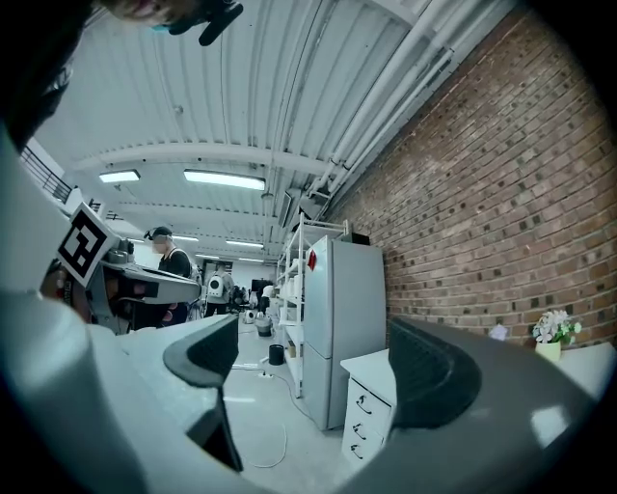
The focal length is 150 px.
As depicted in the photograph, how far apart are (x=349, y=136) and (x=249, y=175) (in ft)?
5.651

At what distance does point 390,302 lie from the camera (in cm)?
109.9

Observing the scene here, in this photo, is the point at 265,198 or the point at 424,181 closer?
the point at 424,181

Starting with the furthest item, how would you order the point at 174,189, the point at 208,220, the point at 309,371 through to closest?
the point at 208,220 → the point at 174,189 → the point at 309,371

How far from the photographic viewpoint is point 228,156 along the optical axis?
1.662 meters

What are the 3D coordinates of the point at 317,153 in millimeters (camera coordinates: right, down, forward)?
(161, -1310, 1847)

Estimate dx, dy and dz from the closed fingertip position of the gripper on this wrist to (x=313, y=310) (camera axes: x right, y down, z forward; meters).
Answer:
(0.068, 0.455, 1.019)

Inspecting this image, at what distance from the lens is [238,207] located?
3.276 metres

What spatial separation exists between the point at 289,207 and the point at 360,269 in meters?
1.965

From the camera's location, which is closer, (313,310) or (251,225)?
(313,310)

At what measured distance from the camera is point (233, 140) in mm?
1595

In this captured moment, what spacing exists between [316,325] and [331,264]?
18.81 inches

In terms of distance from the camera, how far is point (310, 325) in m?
1.133

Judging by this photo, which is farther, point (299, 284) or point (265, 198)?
point (265, 198)

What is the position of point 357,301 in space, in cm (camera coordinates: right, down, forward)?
(37.2, 39.7, 100.2)

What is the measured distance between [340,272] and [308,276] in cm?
42.5

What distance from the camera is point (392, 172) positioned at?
1193 mm

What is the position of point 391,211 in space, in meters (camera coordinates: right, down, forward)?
(0.780, -0.323, 1.203)

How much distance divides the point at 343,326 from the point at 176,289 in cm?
100.7

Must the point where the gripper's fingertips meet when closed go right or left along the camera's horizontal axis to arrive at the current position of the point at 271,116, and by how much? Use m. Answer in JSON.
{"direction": "left", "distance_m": 0.392}

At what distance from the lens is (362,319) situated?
97.5 centimetres

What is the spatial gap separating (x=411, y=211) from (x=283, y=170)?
1915mm

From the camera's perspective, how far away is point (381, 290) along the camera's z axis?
1098 mm

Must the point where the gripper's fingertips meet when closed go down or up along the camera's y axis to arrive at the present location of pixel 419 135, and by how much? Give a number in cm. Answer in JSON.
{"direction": "up", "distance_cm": 98.8}

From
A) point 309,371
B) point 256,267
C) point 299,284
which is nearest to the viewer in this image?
point 309,371

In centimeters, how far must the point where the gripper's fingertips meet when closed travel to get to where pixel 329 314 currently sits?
90.8

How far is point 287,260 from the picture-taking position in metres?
2.440
